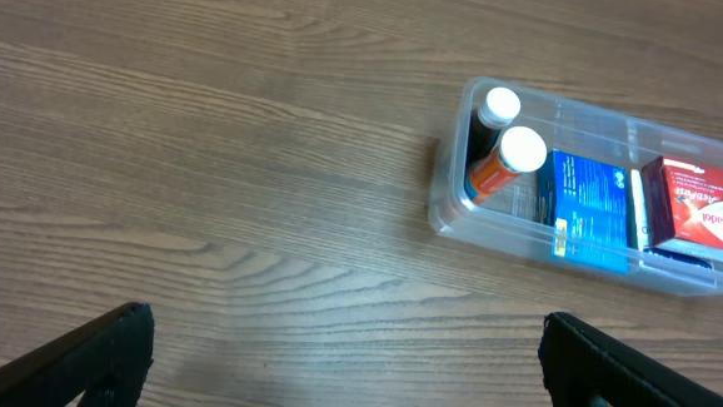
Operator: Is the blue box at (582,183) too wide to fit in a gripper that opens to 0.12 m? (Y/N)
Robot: N
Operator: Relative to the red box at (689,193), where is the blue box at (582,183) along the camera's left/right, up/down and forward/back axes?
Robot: left: 0.084 m; up: 0.009 m; forward: 0.032 m
